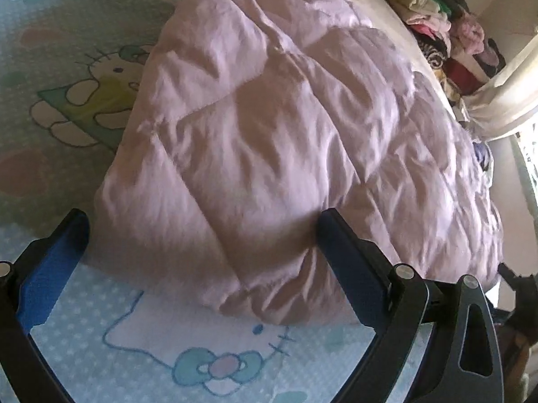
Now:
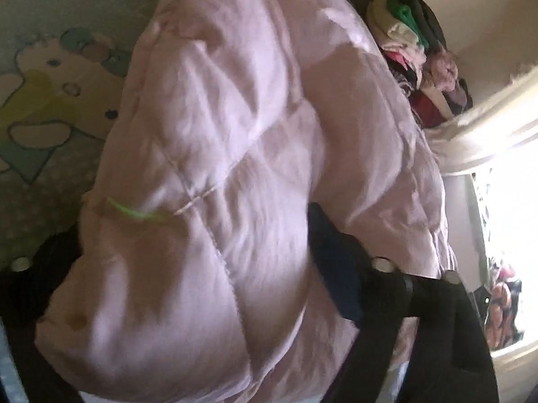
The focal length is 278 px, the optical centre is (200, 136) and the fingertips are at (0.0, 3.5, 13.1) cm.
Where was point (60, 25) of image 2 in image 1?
[116, 43]
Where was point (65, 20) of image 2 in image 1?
[119, 40]
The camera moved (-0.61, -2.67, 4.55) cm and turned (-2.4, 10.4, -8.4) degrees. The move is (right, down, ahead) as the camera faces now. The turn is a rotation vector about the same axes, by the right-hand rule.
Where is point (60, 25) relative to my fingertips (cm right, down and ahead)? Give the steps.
Same point in image 1: (116, 43)
Lens distortion: too large to triangulate
Depth by eye ≈ 13.9 cm
Right of the camera ≈ -8.3 cm
Down from the camera ≈ -6.6 cm
Offset = (right, down, depth) - fingertips = (-8.3, -6.6, 13.9) - (0.0, 3.5, 13.1) = (-8.3, -10.1, 0.8) cm
Would the fingertips close on that exact spot? no
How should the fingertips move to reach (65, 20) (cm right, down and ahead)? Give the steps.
Same point in image 1: (119, 40)
Lens distortion: too large to triangulate
Depth by eye ≈ 14.2 cm
Right of the camera ≈ -8.1 cm
Down from the camera ≈ -7.0 cm
Offset = (right, down, depth) - fingertips = (-8.1, -7.0, 14.2) - (0.0, 3.5, 13.1) = (-8.1, -10.5, 1.1) cm
Would the fingertips close on that exact spot? no
